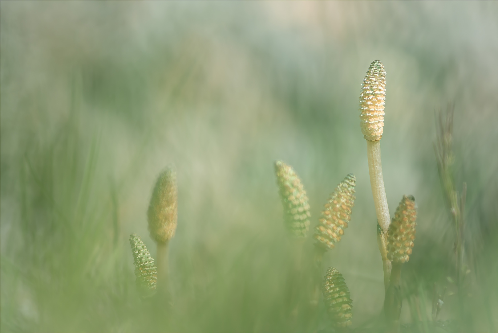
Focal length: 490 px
- the small green cone near (293, 199) real-world length: 1 inch
- direct distance the small green cone near (293, 199)–the tall horsetail cone near (372, 102): 2 inches
